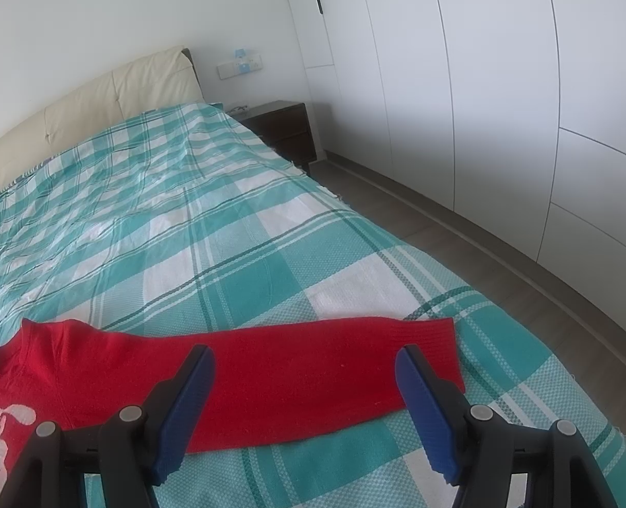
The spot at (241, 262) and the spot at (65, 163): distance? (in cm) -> Approximately 134 cm.
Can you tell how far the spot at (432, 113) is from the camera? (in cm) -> Roughly 101 cm.
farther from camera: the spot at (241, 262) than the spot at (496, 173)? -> no
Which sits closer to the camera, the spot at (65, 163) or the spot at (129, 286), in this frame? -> Closer: the spot at (129, 286)
